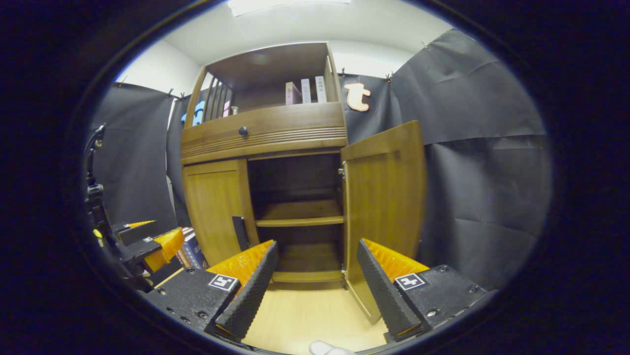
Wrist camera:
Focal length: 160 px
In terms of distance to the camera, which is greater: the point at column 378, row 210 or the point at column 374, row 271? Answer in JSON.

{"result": "point at column 378, row 210"}

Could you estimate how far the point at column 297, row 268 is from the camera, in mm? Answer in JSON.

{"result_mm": 563}

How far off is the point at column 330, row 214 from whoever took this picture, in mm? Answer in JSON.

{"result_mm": 485}

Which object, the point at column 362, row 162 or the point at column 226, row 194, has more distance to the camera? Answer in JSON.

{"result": "point at column 226, row 194"}

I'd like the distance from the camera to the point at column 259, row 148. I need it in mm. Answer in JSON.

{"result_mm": 399}

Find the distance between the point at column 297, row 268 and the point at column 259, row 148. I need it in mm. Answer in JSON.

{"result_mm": 550}

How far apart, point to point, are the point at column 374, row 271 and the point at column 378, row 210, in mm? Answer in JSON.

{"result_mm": 171}

